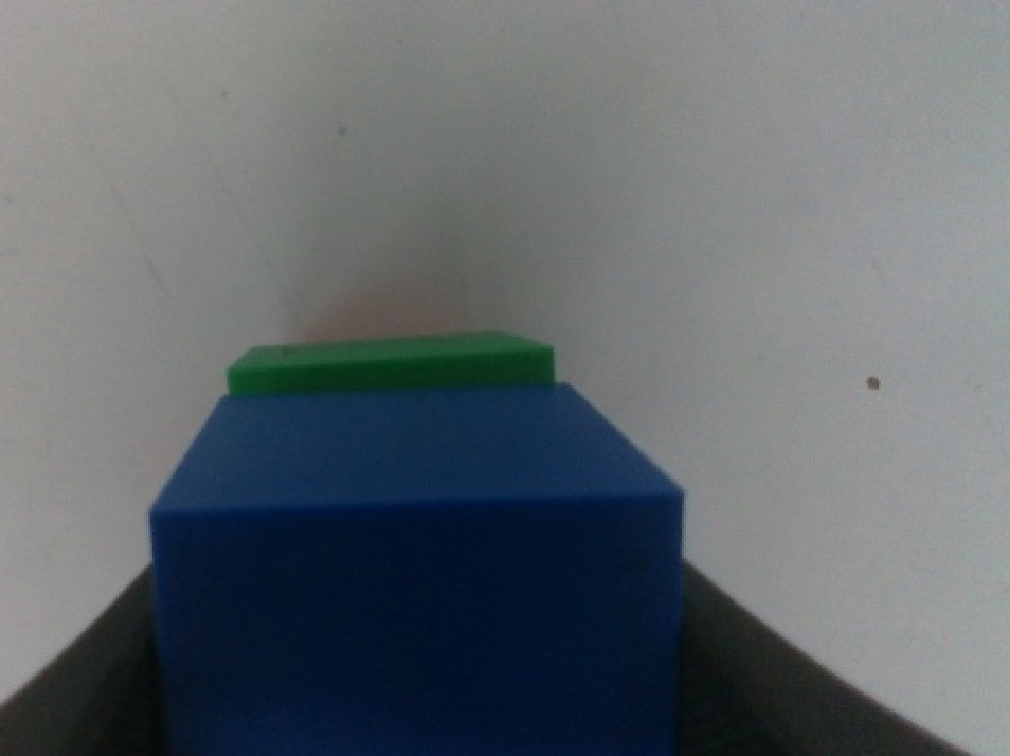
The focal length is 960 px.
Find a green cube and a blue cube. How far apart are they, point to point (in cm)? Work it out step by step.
Green cube: pixel (392, 365), depth ≈ 20.3 cm
Blue cube: pixel (420, 572), depth ≈ 9.8 cm
Offset across the image ≈ 2.4 cm
Depth offset = 20.3 - 9.8 = 10.5 cm
Distance = √(offset across the image² + depth offset²) = √(2.4² + 10.5²) = 10.8 cm
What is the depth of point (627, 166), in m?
0.24
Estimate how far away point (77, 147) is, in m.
0.23
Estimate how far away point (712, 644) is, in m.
0.09
